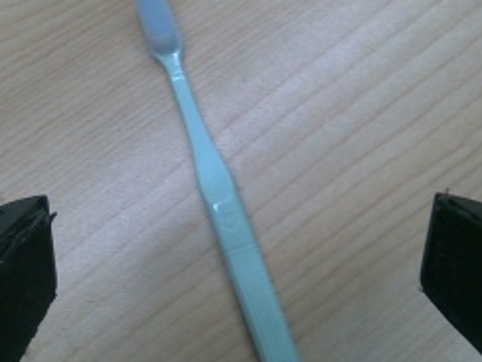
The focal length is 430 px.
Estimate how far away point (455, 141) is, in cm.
15.0
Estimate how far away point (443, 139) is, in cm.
15.0
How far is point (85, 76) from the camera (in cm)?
16.3
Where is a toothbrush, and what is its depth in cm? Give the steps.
Position in the image: (208, 165)
Opposite edges: (207, 211), (240, 199)
Apparent size = √((240 − 207)² + (211 − 199)²) = 35 px
Physical size ≈ 1.3 cm
Distance = focal length × physical size / apparent size = 430 × 1.3 / 35 = 16.0 cm
